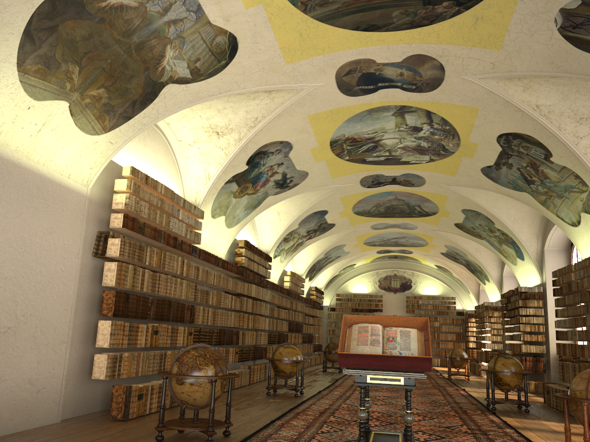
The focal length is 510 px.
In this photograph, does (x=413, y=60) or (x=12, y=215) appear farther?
(x=413, y=60)

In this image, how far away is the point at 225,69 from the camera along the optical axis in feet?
33.4

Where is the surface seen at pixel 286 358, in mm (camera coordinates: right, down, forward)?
(-246, 3507, 14084)

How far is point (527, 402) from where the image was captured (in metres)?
12.7

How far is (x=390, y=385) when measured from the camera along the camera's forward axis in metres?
7.00

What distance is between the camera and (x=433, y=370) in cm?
2865

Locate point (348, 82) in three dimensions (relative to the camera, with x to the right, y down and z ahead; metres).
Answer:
(1.23, -3.45, 11.84)

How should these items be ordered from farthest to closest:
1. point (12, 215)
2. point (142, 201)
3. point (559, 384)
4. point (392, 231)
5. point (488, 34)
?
point (392, 231), point (559, 384), point (142, 201), point (488, 34), point (12, 215)

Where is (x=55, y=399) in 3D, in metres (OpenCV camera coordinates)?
(-4.07, 2.86, 8.67)

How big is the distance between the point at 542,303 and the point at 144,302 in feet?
49.0

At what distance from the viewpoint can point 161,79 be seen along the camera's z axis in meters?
9.46

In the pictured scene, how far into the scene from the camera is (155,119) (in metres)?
10.2

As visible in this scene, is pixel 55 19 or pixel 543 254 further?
pixel 543 254

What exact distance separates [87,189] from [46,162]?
1.21 meters

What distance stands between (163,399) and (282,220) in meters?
13.7

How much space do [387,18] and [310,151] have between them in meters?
6.22

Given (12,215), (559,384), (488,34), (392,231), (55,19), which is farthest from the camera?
(392,231)

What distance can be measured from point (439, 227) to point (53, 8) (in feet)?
68.7

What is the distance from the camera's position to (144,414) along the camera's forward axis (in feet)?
31.8

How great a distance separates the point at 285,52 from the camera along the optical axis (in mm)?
10285

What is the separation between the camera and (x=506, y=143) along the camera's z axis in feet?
44.4

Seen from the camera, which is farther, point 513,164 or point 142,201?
point 513,164

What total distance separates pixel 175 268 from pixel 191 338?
2.09 m
